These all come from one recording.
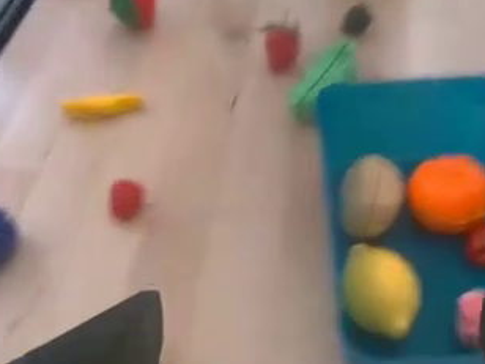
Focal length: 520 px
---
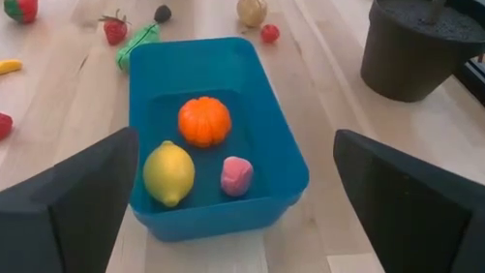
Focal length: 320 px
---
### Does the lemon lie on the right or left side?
left

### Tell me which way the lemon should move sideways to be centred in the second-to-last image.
left

